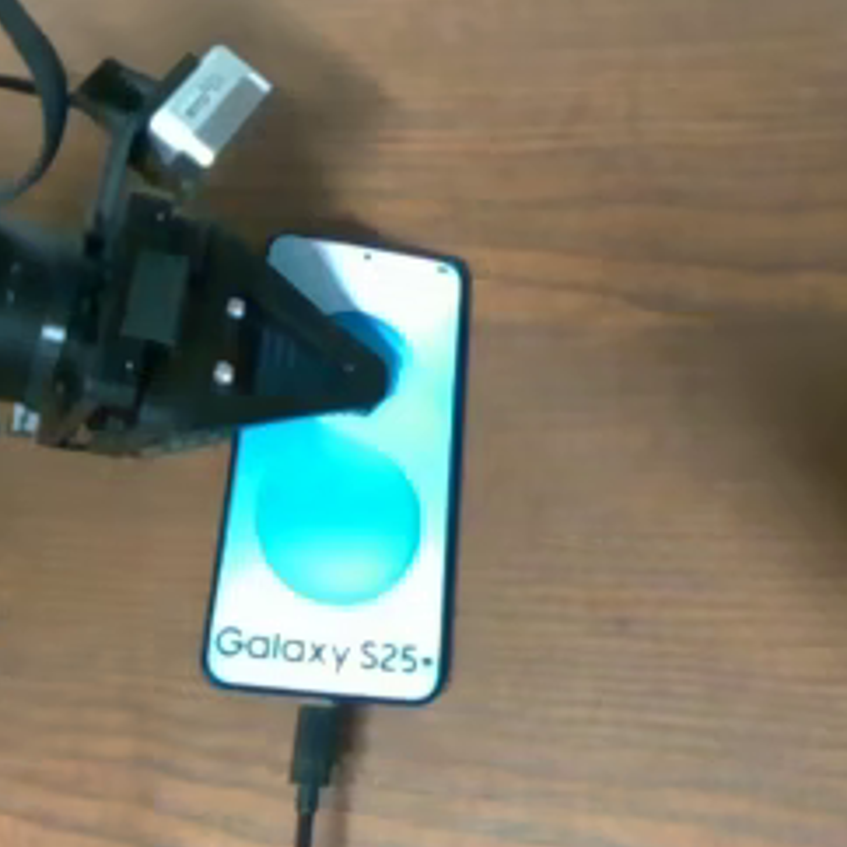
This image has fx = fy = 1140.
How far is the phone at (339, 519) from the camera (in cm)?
40.0
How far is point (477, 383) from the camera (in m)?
0.409
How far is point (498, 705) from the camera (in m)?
0.353
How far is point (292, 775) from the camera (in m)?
0.347
